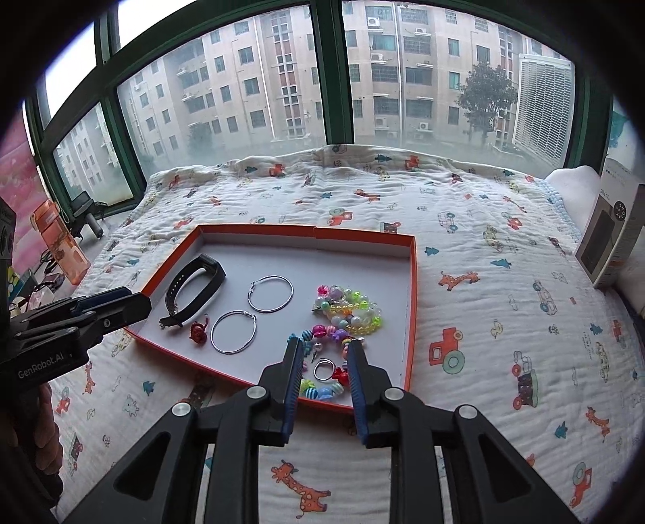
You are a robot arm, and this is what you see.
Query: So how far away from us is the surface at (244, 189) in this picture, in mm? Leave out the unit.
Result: 450
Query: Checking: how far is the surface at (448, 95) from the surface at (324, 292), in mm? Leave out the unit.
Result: 472
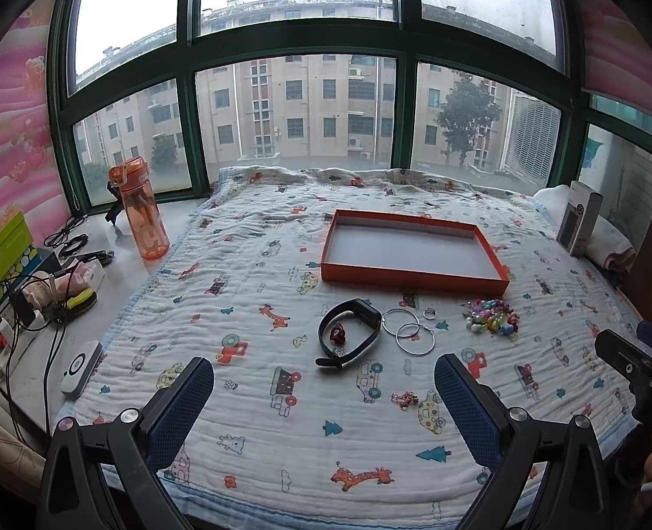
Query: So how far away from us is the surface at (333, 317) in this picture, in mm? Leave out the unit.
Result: 334
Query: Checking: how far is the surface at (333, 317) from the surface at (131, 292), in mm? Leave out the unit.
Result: 373
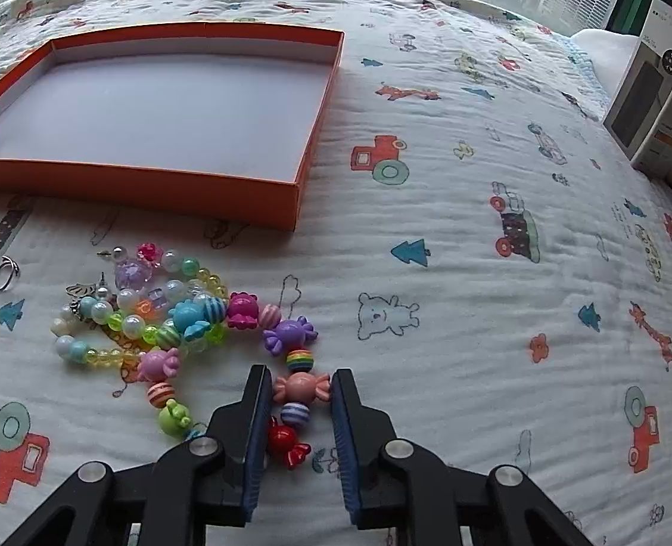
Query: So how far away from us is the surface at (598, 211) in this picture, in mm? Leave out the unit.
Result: 214
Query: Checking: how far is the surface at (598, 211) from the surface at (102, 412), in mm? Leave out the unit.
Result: 313
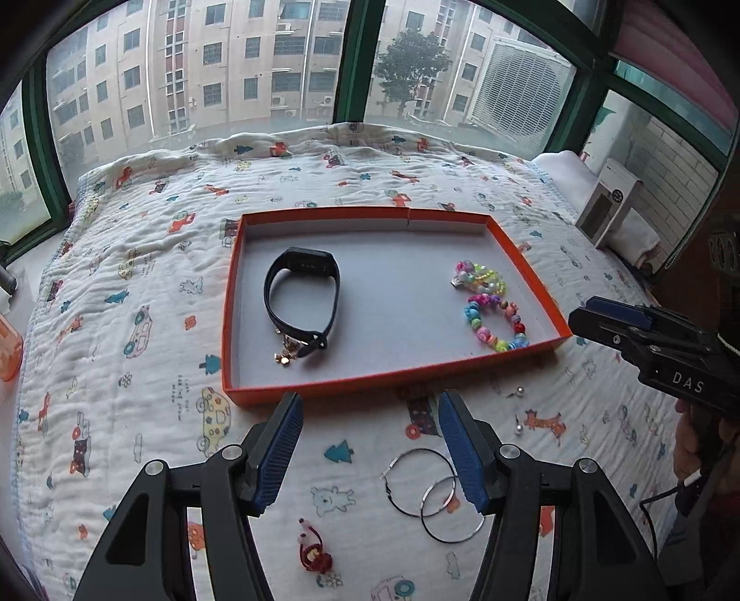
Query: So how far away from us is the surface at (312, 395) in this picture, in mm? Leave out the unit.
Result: 181
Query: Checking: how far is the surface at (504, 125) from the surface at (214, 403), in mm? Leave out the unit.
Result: 787
